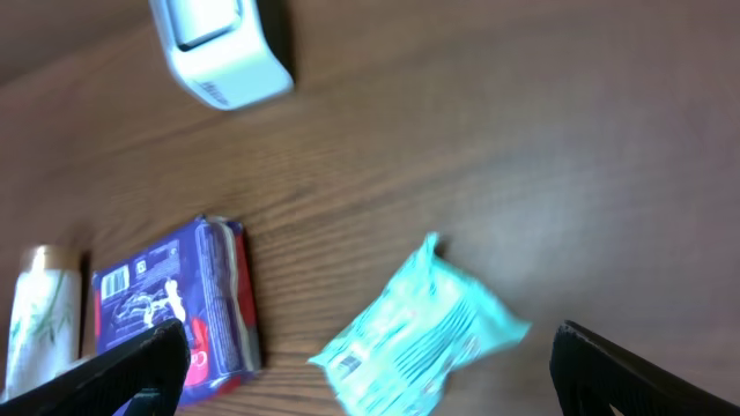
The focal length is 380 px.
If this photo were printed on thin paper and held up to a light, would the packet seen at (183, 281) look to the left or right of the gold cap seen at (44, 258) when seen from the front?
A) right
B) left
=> A)
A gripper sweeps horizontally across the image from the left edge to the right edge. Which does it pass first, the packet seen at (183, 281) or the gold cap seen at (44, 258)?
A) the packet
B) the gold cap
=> B)
